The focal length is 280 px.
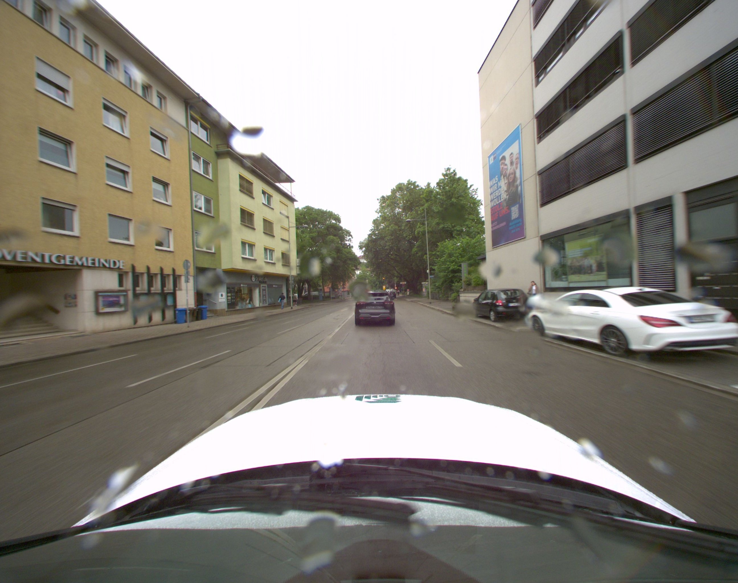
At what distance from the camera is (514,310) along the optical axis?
39.0ft

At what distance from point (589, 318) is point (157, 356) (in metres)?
11.1

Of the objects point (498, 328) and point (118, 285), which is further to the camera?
point (118, 285)

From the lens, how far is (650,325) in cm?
521

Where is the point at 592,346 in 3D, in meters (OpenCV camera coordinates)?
(5.19, 1.34, 6.58)

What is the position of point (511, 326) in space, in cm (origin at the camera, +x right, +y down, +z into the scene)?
(523, 137, 1053)

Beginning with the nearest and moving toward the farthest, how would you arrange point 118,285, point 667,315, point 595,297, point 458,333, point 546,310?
point 667,315, point 595,297, point 546,310, point 458,333, point 118,285

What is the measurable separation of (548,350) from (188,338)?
501 inches

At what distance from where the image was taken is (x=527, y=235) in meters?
16.4

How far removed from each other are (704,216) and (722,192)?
0.73 metres

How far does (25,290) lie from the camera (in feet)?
45.0

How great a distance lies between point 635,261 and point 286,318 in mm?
17449

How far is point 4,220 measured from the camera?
10.5 m

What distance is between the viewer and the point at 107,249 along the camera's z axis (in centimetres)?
1395

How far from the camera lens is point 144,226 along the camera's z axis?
15.9 meters

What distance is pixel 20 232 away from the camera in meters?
10.9

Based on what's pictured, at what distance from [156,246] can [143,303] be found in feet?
11.5

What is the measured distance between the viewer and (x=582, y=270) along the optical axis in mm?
12802

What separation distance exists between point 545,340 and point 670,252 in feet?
18.0

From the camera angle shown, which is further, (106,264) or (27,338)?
(106,264)

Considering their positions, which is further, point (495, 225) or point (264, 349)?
point (495, 225)

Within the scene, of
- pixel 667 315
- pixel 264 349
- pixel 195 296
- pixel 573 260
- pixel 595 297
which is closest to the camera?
pixel 667 315

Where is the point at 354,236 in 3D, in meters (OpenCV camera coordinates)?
(-4.11, -10.72, 56.17)
